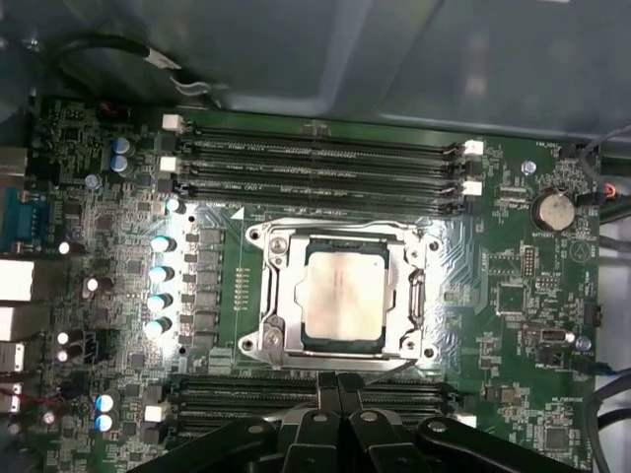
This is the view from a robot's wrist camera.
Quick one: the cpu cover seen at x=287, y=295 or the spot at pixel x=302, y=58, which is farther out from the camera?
cpu cover seen at x=287, y=295
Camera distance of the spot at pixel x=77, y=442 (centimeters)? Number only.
18.9
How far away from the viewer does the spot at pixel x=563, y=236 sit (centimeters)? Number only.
21.5
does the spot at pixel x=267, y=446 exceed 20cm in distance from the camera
no
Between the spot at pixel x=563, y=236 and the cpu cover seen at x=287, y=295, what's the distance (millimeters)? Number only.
156
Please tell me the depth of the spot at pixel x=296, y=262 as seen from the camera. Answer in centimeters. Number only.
19.5
